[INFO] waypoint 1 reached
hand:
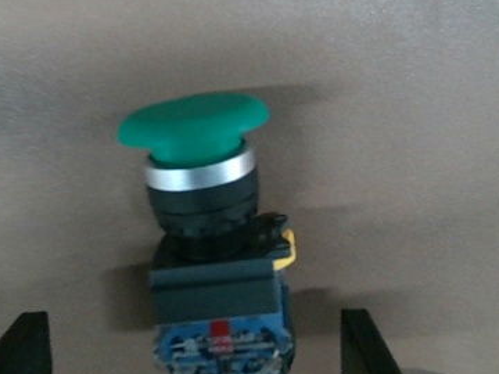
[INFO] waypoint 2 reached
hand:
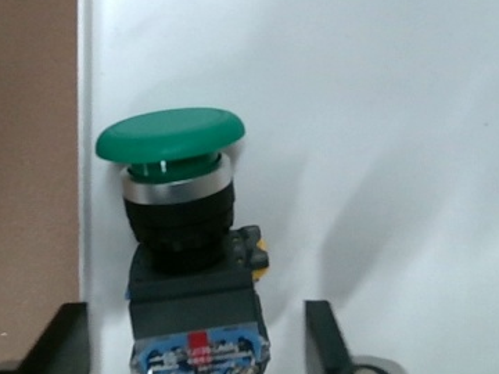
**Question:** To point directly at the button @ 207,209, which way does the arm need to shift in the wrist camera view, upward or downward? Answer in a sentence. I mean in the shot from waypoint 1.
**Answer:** In the gripper's camera frame, the direction toward the button @ 207,209 is up.

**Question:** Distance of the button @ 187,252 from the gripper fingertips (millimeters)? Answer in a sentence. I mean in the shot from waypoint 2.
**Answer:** From the end effector fingertips to the button @ 187,252 it is 23 millimeters.

